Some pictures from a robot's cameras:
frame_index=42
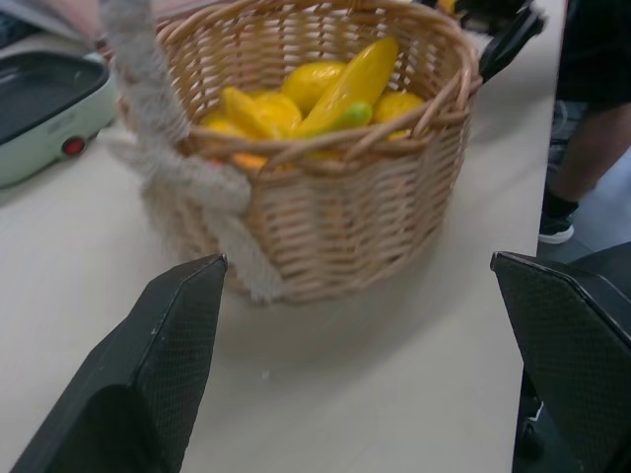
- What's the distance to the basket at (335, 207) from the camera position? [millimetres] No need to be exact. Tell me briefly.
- The depth of the basket at (335, 207) is 160 mm.
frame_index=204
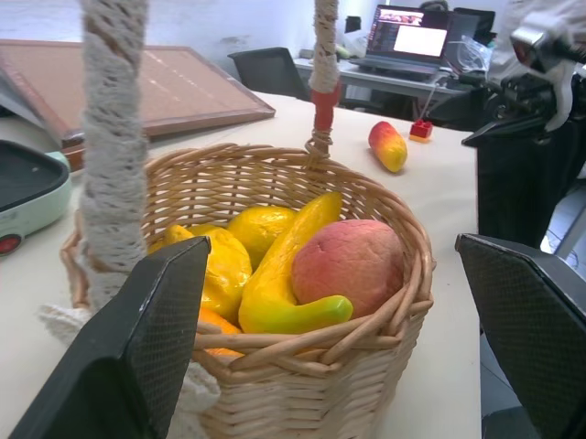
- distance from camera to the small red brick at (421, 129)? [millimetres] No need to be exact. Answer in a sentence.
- The camera sees the small red brick at (421, 129) at a depth of 703 mm.
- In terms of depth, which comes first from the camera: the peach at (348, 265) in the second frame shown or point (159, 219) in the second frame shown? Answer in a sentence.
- Between the peach at (348, 265) in the second frame shown and point (159, 219) in the second frame shown, the one that comes first in depth is the peach at (348, 265) in the second frame shown.
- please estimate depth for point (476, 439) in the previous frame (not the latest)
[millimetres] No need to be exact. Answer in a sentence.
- Point (476, 439) in the previous frame (not the latest) lies at roughly 178 mm from the camera.
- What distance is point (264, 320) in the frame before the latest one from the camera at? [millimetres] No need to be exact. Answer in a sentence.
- Relative to the camera, point (264, 320) in the frame before the latest one sits at a depth of 229 mm.
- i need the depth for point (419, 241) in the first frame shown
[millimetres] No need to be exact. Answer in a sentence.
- From where the picture was taken, point (419, 241) in the first frame shown is about 207 mm away.
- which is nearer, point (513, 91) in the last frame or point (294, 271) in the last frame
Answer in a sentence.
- Between point (513, 91) in the last frame and point (294, 271) in the last frame, the one more in the foreground is point (294, 271) in the last frame.
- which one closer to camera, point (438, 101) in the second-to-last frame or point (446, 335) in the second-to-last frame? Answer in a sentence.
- Measured from the camera, the closer of point (438, 101) in the second-to-last frame and point (446, 335) in the second-to-last frame is point (438, 101) in the second-to-last frame.
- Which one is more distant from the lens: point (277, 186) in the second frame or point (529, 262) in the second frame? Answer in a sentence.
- Of point (277, 186) in the second frame and point (529, 262) in the second frame, the more distant from the viewpoint is point (277, 186) in the second frame.
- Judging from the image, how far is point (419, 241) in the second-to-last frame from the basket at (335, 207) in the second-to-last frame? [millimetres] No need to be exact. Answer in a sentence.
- A straight line from point (419, 241) in the second-to-last frame to the basket at (335, 207) in the second-to-last frame would be 68 mm long.
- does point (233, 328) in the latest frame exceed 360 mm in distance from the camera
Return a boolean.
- false
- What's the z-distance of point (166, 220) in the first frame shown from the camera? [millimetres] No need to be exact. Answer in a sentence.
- In camera coordinates, point (166, 220) in the first frame shown has a depth of 195 mm.
